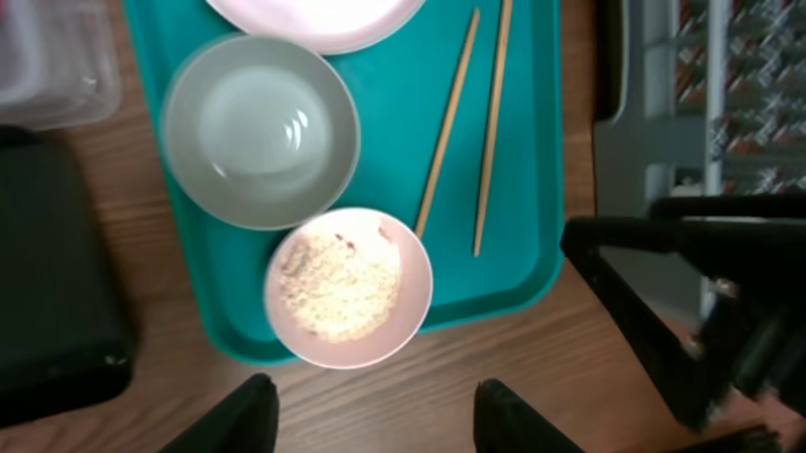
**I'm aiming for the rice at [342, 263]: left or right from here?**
It's left for the rice at [342, 263].

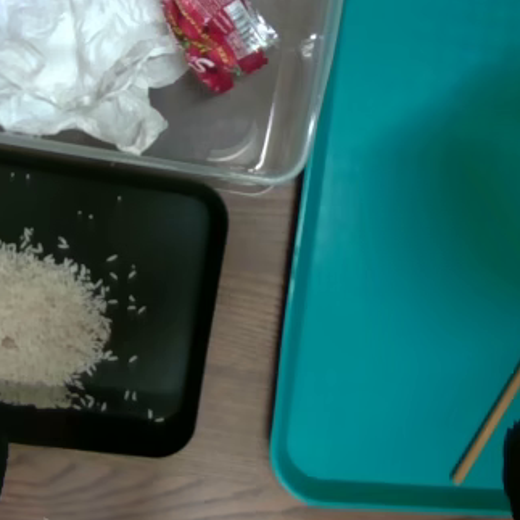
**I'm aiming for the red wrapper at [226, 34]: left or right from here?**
It's left for the red wrapper at [226, 34].

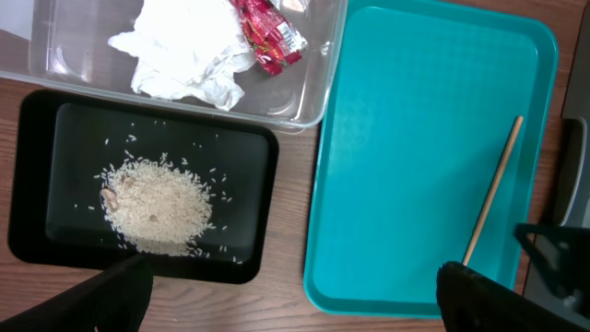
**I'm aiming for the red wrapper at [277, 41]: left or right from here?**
It's left for the red wrapper at [277, 41].

